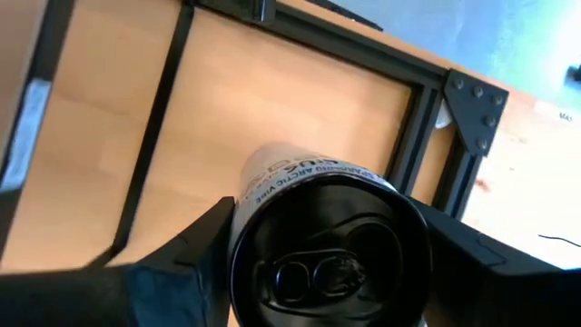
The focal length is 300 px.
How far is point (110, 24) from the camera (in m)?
0.226
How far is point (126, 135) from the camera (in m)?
0.235
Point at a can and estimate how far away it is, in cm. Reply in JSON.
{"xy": [329, 251], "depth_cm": 7.6}
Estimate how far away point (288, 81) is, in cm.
25.0
